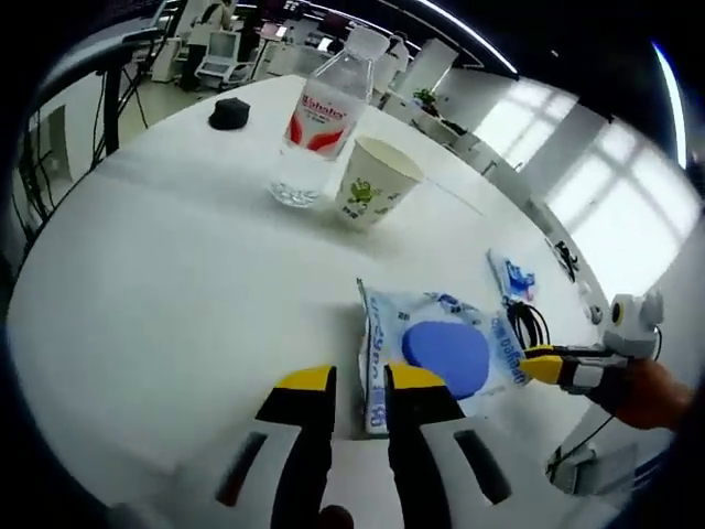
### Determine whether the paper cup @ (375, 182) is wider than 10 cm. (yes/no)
No.

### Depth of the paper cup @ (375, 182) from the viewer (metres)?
Roughly 0.195 m.

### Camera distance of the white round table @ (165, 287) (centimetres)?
11.6 cm.

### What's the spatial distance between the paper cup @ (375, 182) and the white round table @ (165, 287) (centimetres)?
About 18.6 cm apart.

